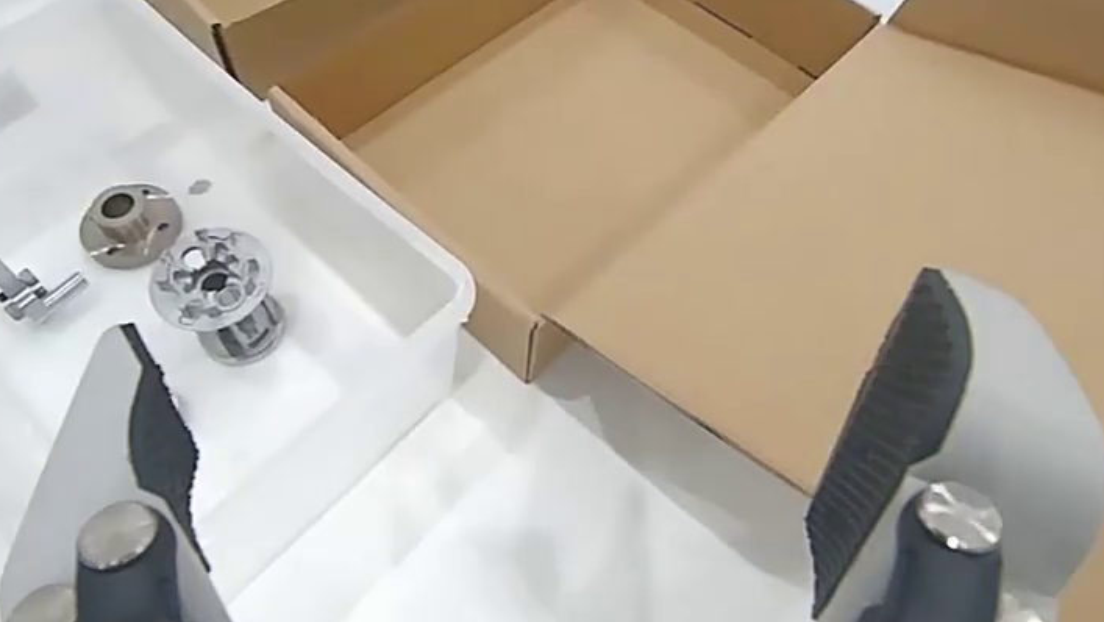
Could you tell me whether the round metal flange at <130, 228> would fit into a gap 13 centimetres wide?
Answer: yes
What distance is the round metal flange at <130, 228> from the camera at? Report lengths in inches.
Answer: It's roughly 16.4 inches from the lens.
